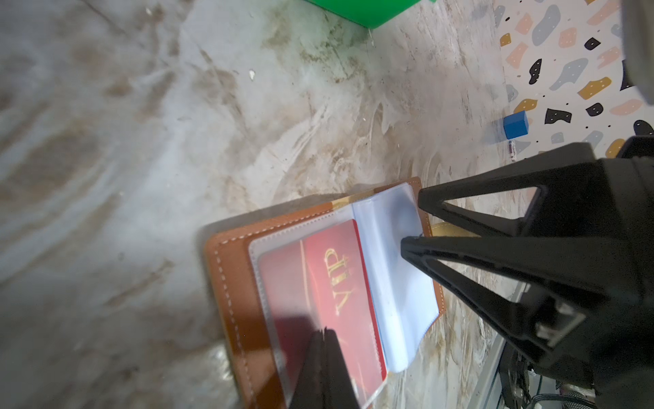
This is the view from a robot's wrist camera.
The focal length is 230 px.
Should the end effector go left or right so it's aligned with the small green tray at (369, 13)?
For the small green tray, it's right.

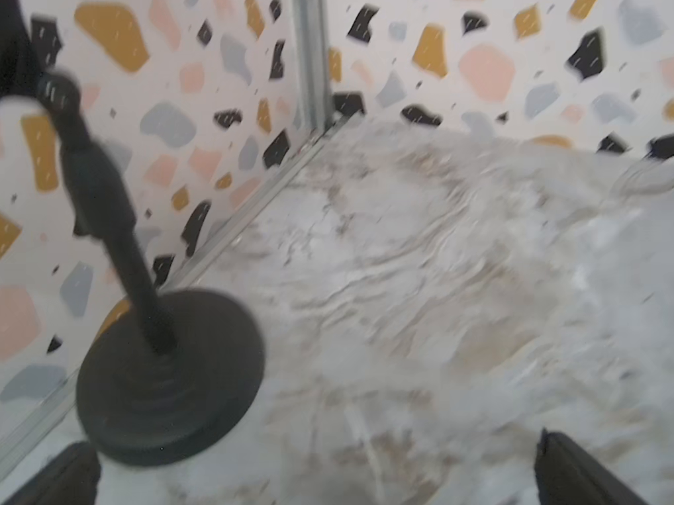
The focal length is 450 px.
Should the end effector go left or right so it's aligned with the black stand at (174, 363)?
For the black stand at (174, 363), it's left.

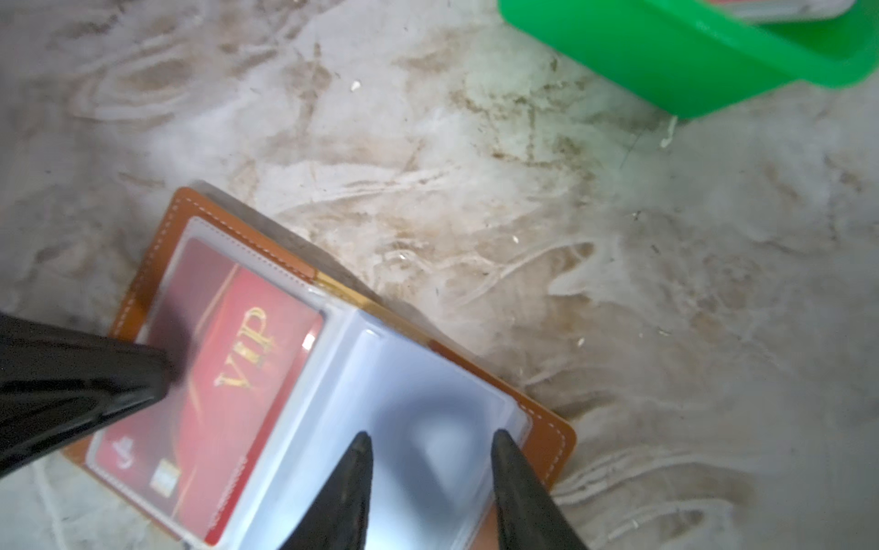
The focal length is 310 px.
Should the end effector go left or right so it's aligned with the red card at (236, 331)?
For the red card, it's left.

